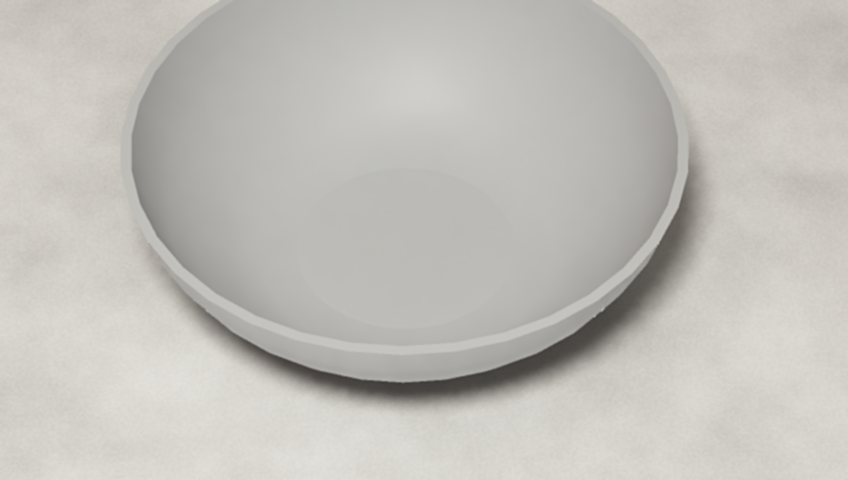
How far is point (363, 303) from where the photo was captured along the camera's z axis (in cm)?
70.4

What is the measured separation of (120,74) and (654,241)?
20.7 cm

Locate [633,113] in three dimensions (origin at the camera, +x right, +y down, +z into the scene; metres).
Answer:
(0.062, -0.038, 0.714)

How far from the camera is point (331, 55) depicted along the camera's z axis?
746 millimetres

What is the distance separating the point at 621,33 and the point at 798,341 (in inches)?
4.14

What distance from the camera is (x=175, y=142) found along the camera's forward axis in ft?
2.334

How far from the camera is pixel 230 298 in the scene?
687mm

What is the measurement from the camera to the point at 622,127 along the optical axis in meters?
0.718

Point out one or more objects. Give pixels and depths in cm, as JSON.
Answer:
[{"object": "bowl", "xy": [404, 175], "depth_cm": 73.9}]

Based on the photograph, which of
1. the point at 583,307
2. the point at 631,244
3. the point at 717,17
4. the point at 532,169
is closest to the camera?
the point at 583,307

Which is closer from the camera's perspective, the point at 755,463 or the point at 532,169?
the point at 755,463

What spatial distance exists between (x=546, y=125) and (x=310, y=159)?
0.241 feet

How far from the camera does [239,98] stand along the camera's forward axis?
28.86 inches

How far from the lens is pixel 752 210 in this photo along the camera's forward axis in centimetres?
73.5

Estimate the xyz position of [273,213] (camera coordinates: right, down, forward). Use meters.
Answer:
(-0.046, -0.008, 0.727)

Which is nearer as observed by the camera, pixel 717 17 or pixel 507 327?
pixel 507 327

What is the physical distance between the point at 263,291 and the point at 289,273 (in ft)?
0.040

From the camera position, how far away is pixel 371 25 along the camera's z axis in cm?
74.7
